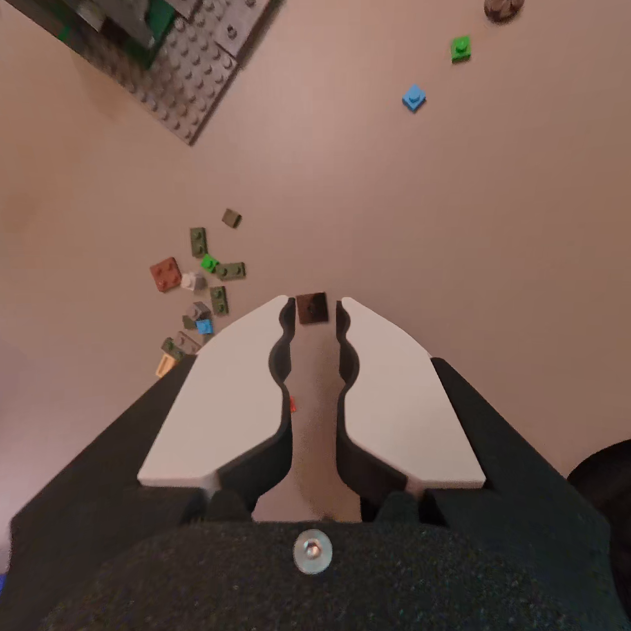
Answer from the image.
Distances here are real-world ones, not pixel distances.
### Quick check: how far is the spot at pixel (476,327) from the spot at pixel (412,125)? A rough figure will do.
Approximately 0.10 m.

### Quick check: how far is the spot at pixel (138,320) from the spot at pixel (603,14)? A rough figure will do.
Approximately 0.27 m.

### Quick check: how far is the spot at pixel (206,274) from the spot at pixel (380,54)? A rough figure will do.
Approximately 0.14 m.

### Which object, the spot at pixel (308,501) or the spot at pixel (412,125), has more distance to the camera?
The spot at pixel (308,501).

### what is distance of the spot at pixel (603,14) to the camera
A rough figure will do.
Approximately 0.14 m.

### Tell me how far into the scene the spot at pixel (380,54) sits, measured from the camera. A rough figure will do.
Approximately 0.16 m.

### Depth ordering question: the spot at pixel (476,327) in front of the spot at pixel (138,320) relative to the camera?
Yes.

